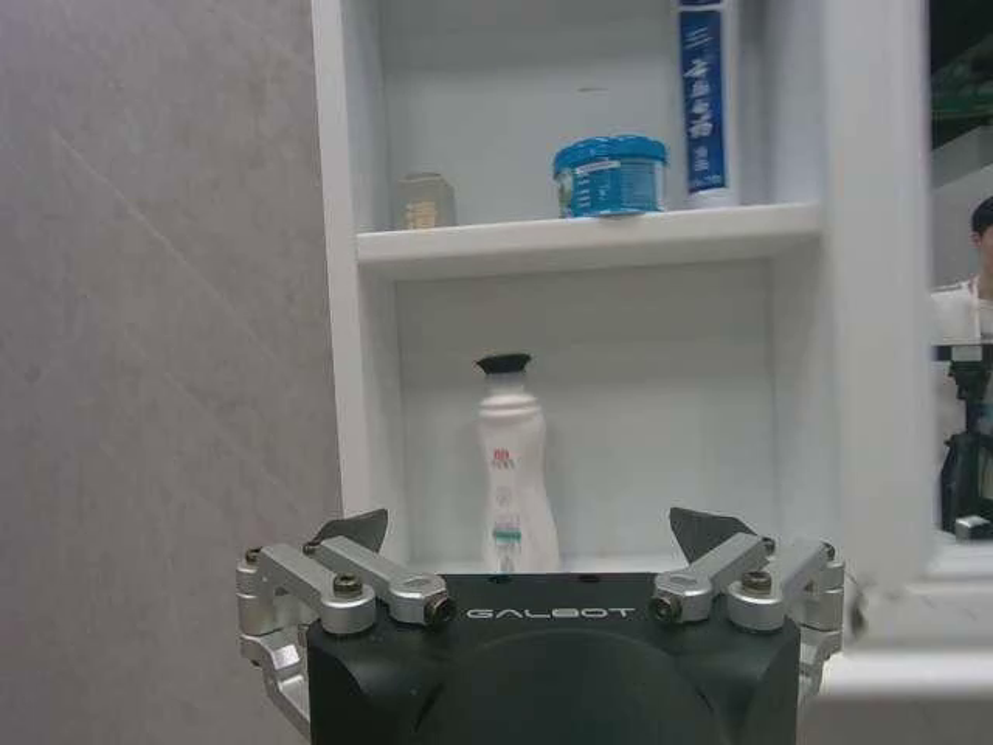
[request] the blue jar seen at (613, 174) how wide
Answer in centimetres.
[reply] 6.2 cm
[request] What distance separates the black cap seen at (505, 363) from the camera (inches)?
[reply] 14.7 in
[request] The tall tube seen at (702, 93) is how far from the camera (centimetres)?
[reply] 39.3 cm
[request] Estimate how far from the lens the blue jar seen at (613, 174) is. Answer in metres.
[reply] 0.340 m
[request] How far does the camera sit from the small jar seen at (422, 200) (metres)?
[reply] 0.383 m
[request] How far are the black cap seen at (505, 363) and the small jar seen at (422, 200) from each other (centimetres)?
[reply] 11.5 cm
